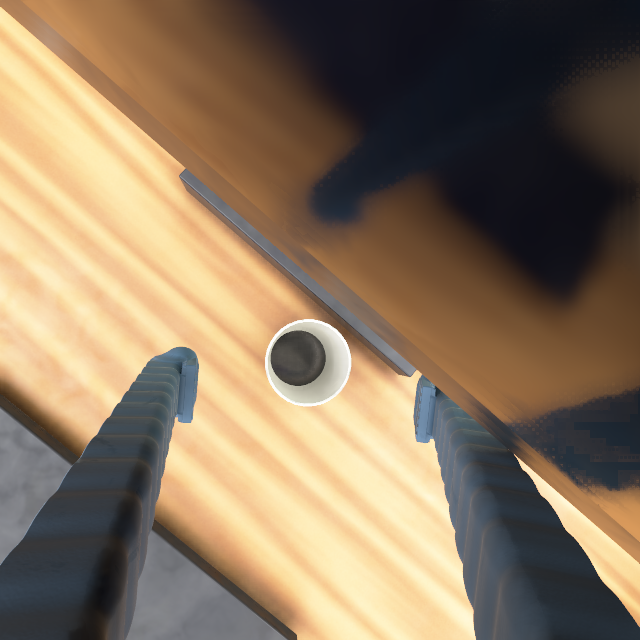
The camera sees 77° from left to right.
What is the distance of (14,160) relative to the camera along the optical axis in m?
0.431

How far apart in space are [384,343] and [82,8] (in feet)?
1.268

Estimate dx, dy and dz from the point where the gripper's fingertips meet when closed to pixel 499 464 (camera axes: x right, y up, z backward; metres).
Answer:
(0.075, 0.000, 0.151)

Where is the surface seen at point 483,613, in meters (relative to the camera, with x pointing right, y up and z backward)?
(0.040, -0.071, -0.098)

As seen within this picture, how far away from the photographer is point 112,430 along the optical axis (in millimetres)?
143

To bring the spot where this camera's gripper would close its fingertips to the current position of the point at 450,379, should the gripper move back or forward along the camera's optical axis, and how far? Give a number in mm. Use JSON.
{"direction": "back", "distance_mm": 165}

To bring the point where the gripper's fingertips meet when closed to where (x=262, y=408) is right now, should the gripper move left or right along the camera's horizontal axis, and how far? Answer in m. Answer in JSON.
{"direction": "left", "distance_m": 0.054}

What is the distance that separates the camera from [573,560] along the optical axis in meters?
0.091

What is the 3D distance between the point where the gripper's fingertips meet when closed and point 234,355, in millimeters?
171

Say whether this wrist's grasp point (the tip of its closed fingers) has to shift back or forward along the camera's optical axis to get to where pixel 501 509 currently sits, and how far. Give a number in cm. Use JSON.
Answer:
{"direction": "back", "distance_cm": 18.6}

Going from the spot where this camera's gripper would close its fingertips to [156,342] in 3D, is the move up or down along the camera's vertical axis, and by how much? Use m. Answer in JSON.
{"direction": "up", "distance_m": 0.028}

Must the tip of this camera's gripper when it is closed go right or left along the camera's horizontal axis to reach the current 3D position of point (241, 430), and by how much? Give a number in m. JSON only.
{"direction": "left", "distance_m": 0.077}

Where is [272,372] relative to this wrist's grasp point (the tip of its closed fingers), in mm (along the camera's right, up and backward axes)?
(-38, 0, -104)

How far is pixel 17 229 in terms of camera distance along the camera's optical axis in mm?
427

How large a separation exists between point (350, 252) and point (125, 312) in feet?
1.400

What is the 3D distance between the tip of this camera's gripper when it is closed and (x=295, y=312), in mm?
171

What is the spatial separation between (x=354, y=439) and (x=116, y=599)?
39.9 cm

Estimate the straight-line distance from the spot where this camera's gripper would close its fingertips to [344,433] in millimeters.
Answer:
177

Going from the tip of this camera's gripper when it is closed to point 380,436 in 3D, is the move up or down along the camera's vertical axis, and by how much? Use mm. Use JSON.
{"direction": "down", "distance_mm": 80}

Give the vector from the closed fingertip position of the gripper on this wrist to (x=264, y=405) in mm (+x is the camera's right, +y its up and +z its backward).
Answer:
(-52, -42, -148)
